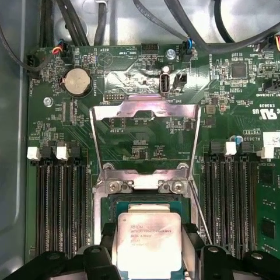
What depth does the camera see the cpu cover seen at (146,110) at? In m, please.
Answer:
0.174 m
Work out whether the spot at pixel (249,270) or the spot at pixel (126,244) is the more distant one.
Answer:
the spot at pixel (126,244)
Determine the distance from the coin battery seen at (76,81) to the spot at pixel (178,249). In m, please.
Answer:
0.139 m
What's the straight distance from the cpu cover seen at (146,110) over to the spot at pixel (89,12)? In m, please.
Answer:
0.105 m
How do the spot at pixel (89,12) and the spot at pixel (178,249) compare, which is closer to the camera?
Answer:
the spot at pixel (178,249)
